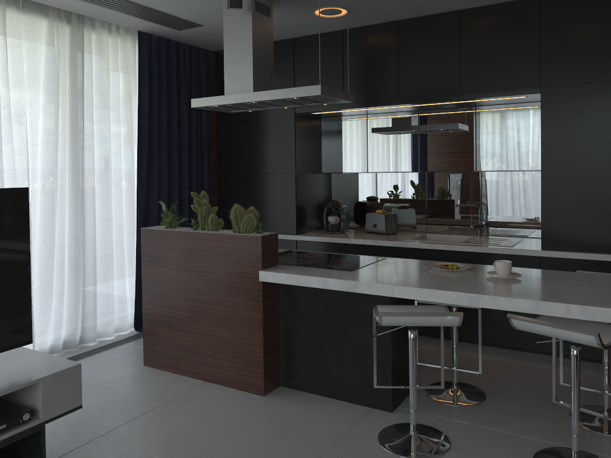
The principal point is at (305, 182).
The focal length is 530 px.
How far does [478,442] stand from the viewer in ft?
8.49

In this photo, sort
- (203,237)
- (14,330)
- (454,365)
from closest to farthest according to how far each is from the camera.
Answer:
(14,330) < (454,365) < (203,237)

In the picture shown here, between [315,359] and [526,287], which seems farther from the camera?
[315,359]

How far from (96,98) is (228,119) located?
4.32ft

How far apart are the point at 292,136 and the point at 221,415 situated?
256cm

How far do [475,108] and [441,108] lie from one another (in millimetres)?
289

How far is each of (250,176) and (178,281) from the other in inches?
68.9

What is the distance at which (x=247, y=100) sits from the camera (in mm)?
3435

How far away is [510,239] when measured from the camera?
4274 millimetres

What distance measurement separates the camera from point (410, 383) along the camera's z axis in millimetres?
2600

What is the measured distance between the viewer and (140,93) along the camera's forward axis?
4.52 meters

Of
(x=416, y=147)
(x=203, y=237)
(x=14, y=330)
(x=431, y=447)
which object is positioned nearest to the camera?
(x=14, y=330)

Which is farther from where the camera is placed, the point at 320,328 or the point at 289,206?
the point at 289,206

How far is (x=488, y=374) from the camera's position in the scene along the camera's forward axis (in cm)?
343

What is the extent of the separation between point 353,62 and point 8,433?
3.49 metres

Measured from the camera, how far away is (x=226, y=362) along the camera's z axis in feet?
10.8

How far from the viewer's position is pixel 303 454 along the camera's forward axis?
98.4 inches

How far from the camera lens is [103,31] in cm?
423

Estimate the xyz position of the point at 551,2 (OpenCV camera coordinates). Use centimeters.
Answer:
(171, -125, 366)

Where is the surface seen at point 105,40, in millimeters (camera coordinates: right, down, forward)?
(-1609, -1143, 4248)

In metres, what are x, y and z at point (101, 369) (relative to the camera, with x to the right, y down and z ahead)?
(-1.40, 1.29, 3.62)

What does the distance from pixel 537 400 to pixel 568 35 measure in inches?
93.9

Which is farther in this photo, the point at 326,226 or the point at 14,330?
the point at 326,226
